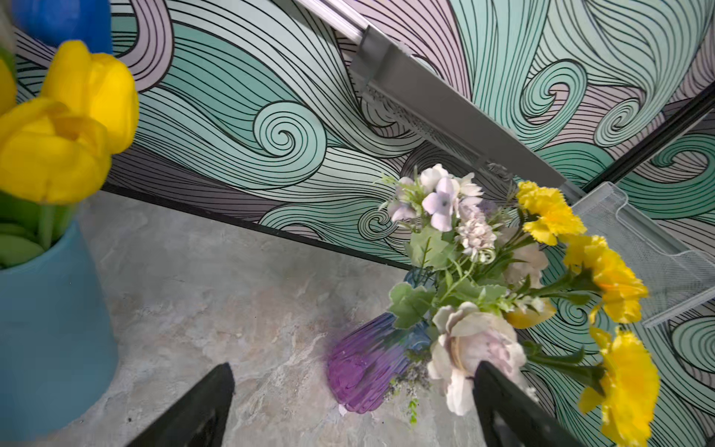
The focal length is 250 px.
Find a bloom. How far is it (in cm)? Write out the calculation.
Position in the image: (477, 337)
Opposite edges: (428, 370), (515, 336)
Size in pixels = sqrt((515 - 428)^2 + (370 - 336)^2) = 93 px
Actual size ≈ 6.3 cm
Distance = focal length * actual size / size in pixels = 250 * 6.3 / 93 = 16.9 cm
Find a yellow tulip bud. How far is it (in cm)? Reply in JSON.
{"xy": [88, 81], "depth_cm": 11.4}
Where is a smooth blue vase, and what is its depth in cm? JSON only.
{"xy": [58, 345], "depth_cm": 17.5}
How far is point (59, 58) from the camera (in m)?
0.11
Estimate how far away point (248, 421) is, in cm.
31.9
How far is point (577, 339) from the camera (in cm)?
64.2
